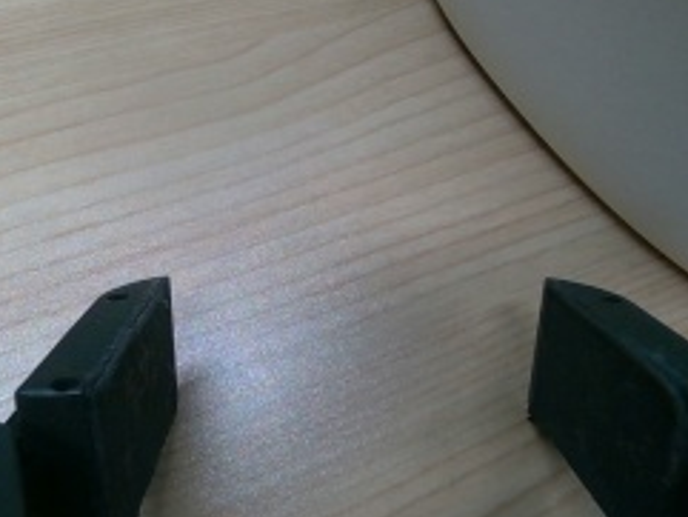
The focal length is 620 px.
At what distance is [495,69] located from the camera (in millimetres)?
145

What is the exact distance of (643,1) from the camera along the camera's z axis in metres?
0.104

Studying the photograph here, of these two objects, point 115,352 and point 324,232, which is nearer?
point 115,352

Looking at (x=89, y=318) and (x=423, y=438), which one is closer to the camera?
(x=89, y=318)

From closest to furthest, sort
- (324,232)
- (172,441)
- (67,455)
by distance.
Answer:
(67,455)
(172,441)
(324,232)

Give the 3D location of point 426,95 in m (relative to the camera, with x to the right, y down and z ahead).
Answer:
(0.019, -0.038, 0.148)

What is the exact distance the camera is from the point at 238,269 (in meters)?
0.119

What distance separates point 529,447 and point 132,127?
4.09 inches

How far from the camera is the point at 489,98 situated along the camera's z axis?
5.86 inches

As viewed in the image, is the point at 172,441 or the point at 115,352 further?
the point at 172,441

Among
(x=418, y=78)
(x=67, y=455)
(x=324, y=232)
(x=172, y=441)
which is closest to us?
(x=67, y=455)

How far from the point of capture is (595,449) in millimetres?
80

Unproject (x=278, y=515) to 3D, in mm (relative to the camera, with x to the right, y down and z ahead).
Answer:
(-10, 40, 95)

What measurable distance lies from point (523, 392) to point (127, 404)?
7.0 centimetres

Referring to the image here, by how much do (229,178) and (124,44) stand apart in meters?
0.051

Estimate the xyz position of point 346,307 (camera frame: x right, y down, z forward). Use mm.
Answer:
(0, 9, 116)

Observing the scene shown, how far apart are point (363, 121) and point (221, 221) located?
41mm

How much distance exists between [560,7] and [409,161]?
0.040m

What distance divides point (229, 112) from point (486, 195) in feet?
0.196

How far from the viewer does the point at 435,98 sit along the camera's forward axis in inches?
5.82

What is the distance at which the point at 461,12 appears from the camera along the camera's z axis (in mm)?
151

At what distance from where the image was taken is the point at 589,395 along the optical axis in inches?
3.19

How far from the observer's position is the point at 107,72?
0.478 ft
